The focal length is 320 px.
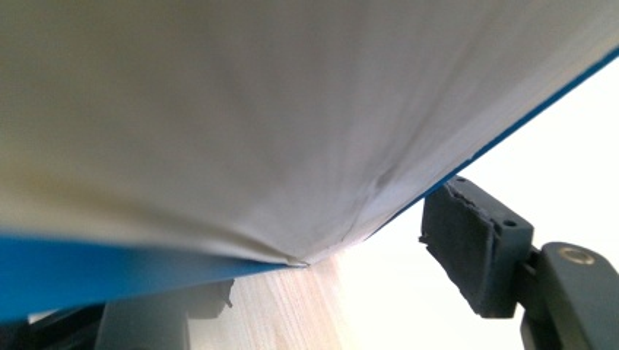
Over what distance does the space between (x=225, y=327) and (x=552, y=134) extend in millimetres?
288

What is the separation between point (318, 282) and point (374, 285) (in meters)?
0.040

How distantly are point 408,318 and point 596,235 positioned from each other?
5.75 inches

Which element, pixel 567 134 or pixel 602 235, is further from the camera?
pixel 567 134

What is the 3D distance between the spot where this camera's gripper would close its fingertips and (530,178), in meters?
0.202

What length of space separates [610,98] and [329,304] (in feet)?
0.892

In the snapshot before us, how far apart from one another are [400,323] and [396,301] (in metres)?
0.014

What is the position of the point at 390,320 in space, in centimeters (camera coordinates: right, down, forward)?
(5.7, 10.2, 22.1)

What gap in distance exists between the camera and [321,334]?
0.222 m

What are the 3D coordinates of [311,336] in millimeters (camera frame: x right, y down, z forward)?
(2, 114, 222)

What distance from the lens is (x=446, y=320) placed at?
21.7cm

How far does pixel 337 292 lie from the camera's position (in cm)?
22.9

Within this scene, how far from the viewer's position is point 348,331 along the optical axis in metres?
0.221

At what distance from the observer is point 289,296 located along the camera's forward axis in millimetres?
231

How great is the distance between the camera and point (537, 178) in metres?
0.237

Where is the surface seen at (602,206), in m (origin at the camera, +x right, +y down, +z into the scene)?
(0.212, 0.023, 0.228)

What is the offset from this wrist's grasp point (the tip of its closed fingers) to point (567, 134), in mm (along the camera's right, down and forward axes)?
(192, -37, 132)

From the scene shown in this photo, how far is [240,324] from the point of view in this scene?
0.228 m

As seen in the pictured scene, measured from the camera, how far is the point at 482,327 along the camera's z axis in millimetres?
214

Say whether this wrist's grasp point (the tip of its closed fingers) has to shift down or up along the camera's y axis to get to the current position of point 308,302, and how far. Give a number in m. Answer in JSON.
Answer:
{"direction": "down", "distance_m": 0.086}

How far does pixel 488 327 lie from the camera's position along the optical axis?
0.699 ft

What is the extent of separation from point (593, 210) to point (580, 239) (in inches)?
0.97
